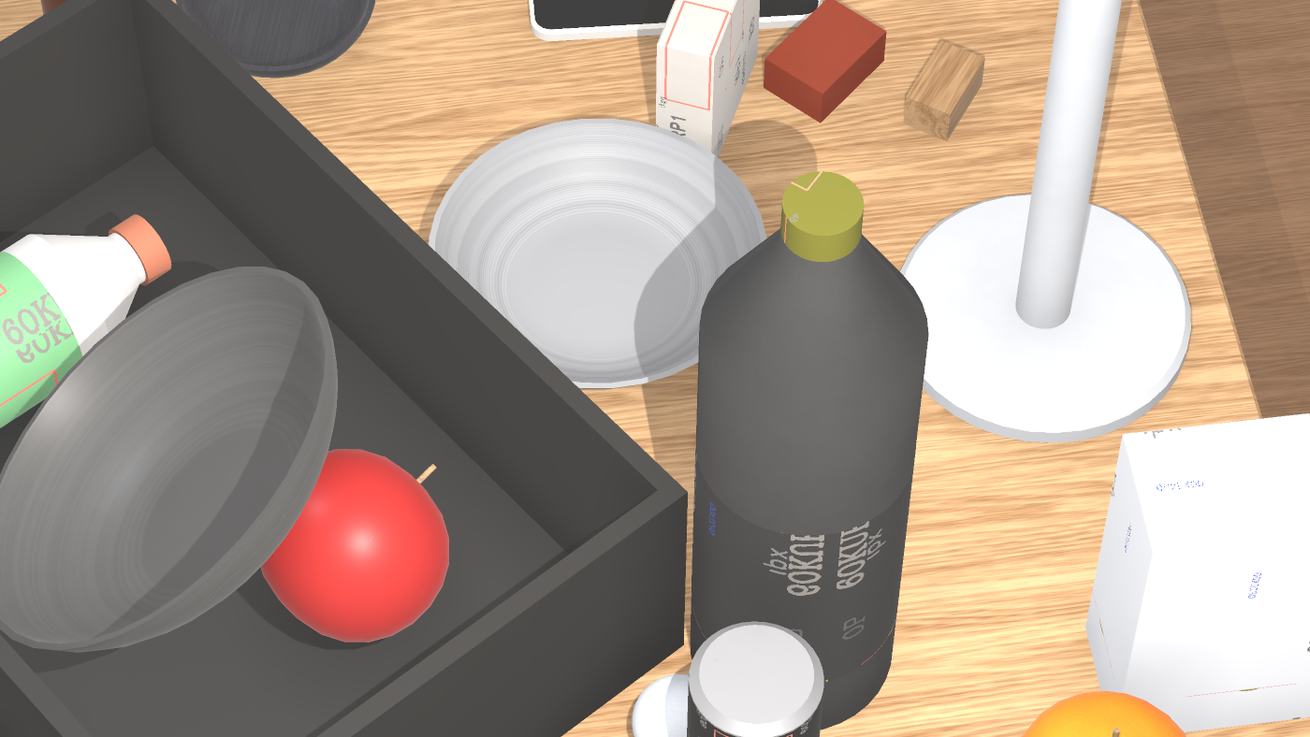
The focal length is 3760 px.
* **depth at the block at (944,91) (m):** 1.8
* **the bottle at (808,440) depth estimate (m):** 1.4
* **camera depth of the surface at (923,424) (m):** 1.7
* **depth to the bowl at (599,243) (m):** 1.8
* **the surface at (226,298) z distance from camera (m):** 1.6
